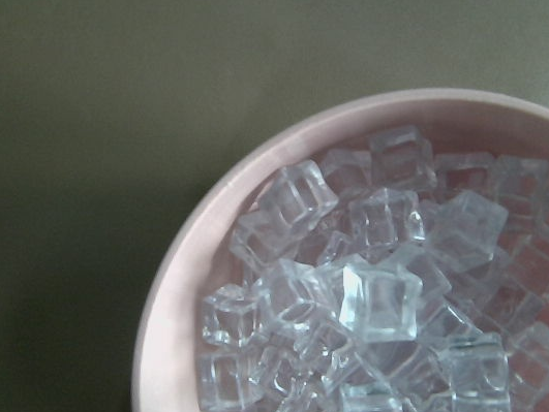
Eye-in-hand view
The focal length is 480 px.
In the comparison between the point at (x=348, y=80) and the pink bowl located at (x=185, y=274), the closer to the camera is the pink bowl located at (x=185, y=274).
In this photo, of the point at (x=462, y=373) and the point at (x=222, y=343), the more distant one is the point at (x=222, y=343).
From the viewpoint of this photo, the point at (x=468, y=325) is 0.189 m away.
